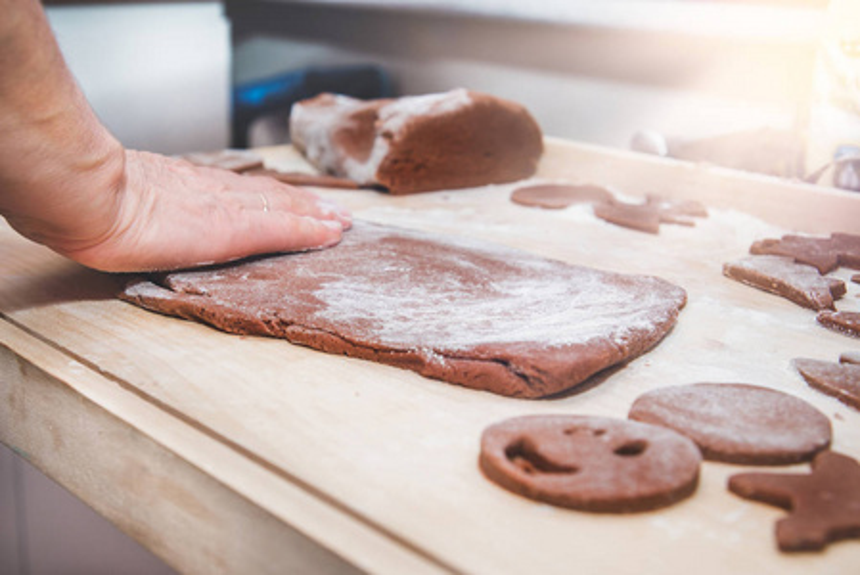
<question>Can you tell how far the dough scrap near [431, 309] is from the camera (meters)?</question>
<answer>0.601 metres</answer>
